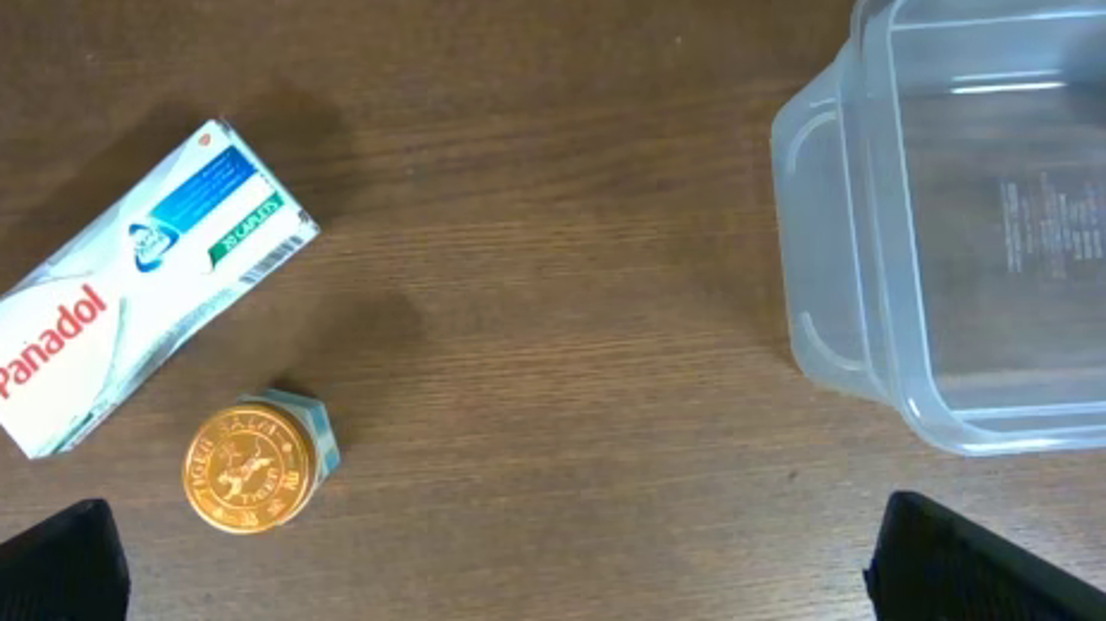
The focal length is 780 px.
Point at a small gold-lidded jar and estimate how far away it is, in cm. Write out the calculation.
Location: (261, 457)
Edge pixels: (241, 403), (278, 524)
Span in pixels = √((278 − 241)² + (524 − 403)²) = 127 px
Real span ≈ 3.8 cm
Distance = focal length × real span / span in pixels = 780 × 3.8 / 127 = 23.3 cm
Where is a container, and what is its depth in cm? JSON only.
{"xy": [1025, 247], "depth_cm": 30.4}
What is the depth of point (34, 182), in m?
0.29
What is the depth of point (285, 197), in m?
0.26
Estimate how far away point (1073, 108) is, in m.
0.31
